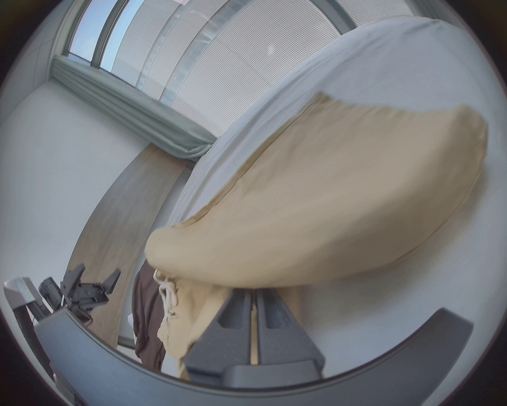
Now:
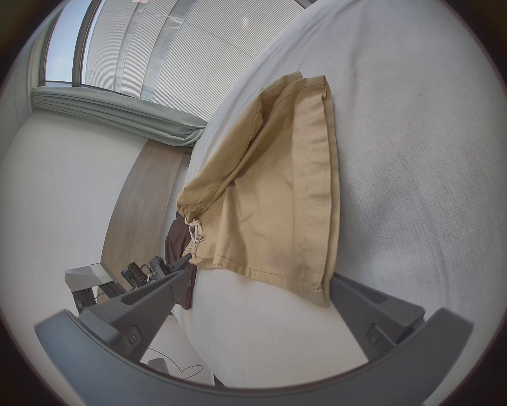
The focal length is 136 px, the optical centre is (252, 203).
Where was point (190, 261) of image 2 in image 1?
[158, 338]
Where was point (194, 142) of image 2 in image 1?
[198, 157]
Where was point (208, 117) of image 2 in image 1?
[219, 133]
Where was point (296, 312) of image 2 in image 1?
out of view
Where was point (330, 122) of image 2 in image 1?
moved
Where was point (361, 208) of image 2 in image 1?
moved
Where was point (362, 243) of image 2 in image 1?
moved
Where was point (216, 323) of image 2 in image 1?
out of view
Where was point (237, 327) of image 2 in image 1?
out of view
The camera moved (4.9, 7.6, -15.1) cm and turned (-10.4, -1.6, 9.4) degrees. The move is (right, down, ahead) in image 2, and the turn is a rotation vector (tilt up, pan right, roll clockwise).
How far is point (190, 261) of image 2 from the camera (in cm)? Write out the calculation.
Match in image 1: (158, 338)
Lens distortion: too large to triangulate
Depth: about 34.7 cm
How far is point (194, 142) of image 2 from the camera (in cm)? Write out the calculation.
Match in image 1: (198, 157)
Lens distortion: too large to triangulate
Depth: about 119.1 cm
